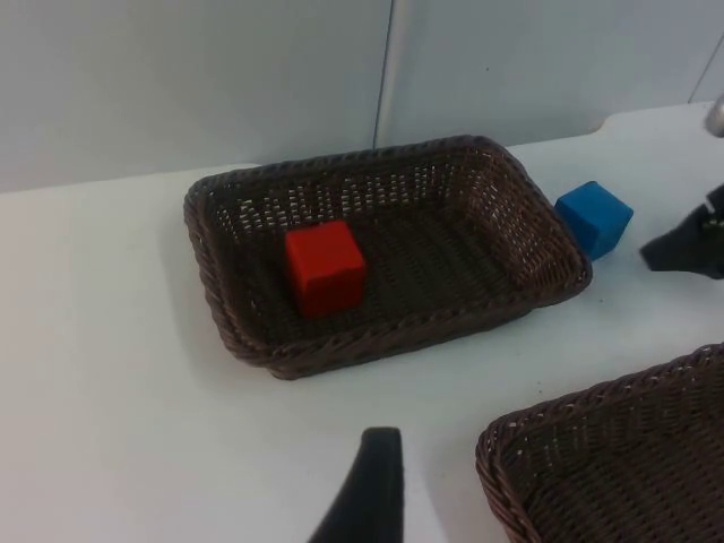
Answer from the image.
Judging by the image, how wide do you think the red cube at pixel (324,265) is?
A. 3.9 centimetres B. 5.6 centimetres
B. 5.6 centimetres

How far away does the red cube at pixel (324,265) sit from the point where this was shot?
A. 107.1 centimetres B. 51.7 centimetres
B. 51.7 centimetres

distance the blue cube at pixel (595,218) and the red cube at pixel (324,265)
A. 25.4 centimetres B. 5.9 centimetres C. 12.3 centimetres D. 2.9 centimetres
A. 25.4 centimetres

